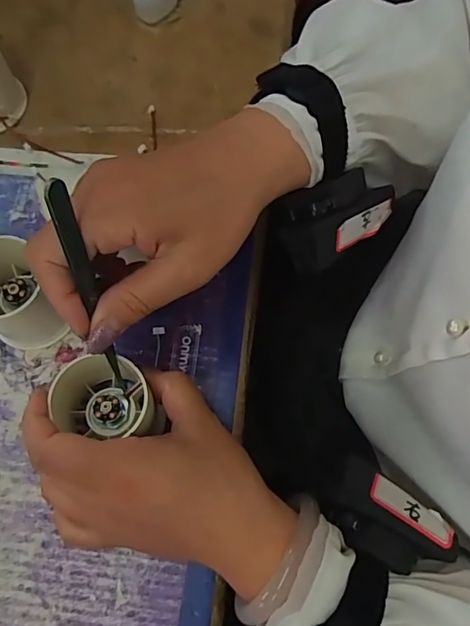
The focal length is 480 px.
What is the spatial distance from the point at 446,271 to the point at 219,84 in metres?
0.23

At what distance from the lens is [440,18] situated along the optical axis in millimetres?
285

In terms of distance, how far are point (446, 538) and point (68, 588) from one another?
0.676ft

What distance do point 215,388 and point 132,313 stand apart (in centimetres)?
9.4

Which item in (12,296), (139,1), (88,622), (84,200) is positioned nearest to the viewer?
(84,200)

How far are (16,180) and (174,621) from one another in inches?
11.97

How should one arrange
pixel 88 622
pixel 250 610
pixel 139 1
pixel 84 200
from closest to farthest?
pixel 84 200
pixel 250 610
pixel 88 622
pixel 139 1

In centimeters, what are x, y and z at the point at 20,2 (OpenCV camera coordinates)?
(-17.0, -24.4, 40.1)

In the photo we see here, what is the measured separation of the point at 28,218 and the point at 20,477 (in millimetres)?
173

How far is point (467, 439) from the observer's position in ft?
0.68

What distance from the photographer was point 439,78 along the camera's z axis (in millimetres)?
276

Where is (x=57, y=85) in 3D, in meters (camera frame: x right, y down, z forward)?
(-0.132, -0.167, 0.371)

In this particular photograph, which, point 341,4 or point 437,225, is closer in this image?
point 437,225

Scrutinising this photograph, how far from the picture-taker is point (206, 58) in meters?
0.38

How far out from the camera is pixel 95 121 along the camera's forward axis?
1.185ft

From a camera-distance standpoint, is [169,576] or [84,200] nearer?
[84,200]

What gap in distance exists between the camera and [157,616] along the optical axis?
0.25 m

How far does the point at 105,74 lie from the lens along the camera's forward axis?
0.38 metres

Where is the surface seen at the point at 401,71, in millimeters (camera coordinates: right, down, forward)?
(90, -130, 272)

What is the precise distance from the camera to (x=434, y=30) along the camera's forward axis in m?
0.28

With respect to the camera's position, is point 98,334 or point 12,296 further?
point 12,296

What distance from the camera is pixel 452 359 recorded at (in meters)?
0.23

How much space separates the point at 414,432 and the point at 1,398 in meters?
0.25
